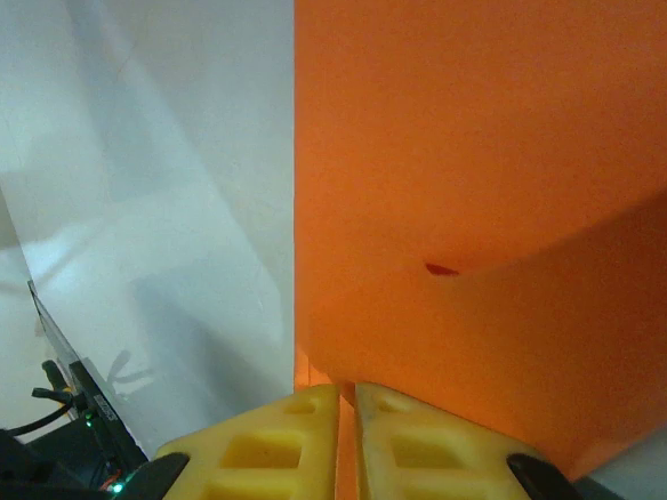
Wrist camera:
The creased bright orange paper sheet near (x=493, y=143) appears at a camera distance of 6 cm.
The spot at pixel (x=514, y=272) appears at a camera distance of 6 cm.
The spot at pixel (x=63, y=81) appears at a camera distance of 19 cm.
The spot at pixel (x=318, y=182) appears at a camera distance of 8 cm.
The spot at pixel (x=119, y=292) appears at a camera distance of 23 cm.
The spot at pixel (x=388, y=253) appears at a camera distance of 7 cm.
